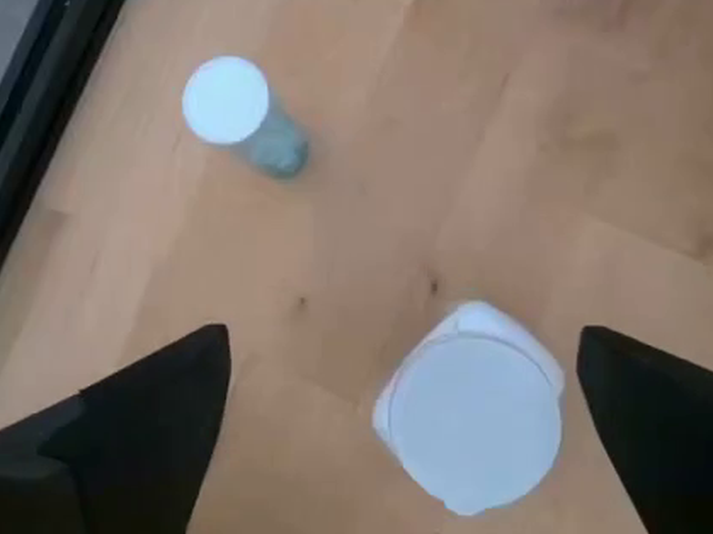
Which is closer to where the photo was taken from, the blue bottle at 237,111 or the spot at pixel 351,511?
The blue bottle at 237,111
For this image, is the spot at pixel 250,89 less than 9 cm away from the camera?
No
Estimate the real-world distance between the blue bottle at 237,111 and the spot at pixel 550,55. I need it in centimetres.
12.1 cm
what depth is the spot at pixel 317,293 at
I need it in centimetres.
21.3 cm
